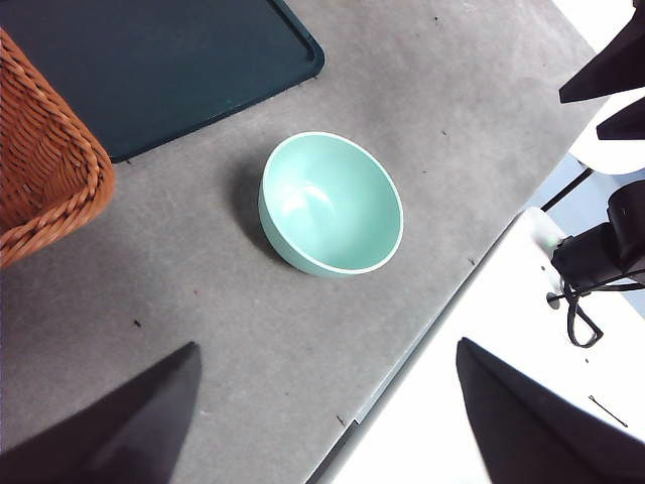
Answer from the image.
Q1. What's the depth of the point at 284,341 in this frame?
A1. ~34.3 cm

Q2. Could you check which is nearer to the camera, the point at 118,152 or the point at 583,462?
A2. the point at 583,462

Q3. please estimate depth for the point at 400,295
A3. ~41.0 cm

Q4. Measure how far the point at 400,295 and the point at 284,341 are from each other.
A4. ~12.1 cm

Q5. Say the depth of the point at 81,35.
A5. ~36.0 cm

